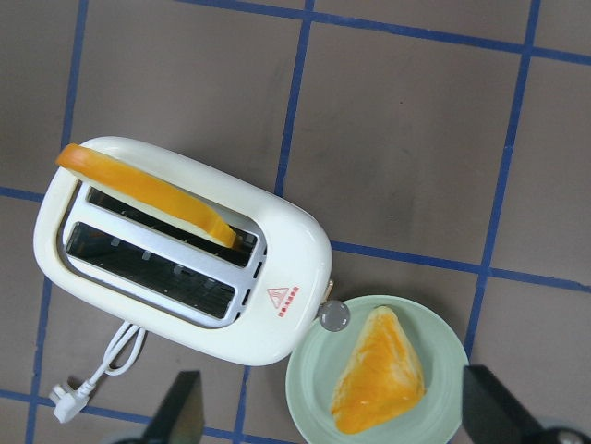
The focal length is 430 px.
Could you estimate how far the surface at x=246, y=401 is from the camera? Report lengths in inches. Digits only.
19.6

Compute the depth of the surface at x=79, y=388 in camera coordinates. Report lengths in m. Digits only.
0.485

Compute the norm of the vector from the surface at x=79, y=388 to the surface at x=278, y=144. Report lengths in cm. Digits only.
35.5

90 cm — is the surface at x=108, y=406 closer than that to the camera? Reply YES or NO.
YES

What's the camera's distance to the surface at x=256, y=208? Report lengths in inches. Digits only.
12.5

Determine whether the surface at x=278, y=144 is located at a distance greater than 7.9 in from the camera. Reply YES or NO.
YES

